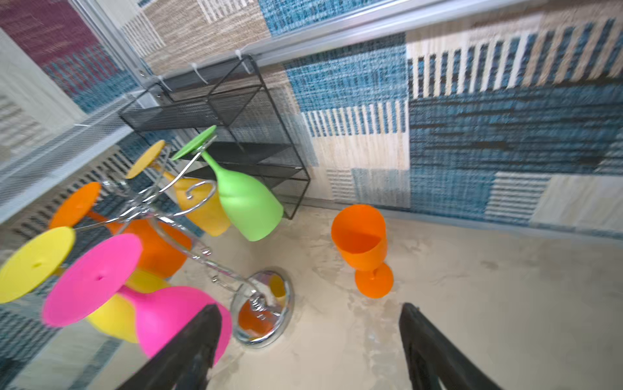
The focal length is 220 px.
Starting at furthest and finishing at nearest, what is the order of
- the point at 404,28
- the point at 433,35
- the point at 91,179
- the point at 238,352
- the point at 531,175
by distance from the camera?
the point at 91,179
the point at 238,352
the point at 531,175
the point at 433,35
the point at 404,28

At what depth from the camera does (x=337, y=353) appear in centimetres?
38.2

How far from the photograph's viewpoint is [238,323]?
457mm

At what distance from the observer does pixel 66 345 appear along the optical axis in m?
0.516

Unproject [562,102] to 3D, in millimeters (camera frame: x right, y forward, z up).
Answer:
(338, 290, 112)

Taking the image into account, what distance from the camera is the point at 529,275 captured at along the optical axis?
36.4 cm

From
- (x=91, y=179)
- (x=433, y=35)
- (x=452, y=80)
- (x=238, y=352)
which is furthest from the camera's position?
(x=91, y=179)

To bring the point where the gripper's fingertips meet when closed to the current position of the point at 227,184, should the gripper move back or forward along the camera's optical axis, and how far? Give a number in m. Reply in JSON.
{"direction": "forward", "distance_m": 0.228}

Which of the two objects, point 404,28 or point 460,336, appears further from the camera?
point 460,336

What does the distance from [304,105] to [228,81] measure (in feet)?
0.552

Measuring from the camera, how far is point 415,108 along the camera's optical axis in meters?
0.373

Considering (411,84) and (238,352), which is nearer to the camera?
(411,84)

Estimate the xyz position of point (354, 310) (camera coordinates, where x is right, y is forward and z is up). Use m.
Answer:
(0.089, 0.417, -0.209)

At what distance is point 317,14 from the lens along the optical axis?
32.9 cm

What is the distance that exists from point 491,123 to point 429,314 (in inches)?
12.04

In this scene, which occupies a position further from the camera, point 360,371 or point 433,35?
point 360,371

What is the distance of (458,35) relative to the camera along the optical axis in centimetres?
28.6

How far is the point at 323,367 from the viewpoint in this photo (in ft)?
1.232

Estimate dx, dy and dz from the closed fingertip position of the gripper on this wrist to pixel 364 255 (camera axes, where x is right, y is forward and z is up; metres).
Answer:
(0.078, 0.213, -0.032)

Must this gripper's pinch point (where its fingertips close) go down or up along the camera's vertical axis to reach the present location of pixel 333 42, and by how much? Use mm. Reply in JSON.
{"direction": "up", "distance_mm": 243}

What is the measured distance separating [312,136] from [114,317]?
442 millimetres

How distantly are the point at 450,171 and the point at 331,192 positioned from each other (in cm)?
28.8

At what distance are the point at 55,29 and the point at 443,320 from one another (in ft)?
3.018

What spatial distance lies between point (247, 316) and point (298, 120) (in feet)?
1.343

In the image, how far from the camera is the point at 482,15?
0.264 meters

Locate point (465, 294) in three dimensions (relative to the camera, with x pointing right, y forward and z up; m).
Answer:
(0.271, 0.377, -0.163)

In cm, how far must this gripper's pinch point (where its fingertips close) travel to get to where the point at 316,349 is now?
37.0
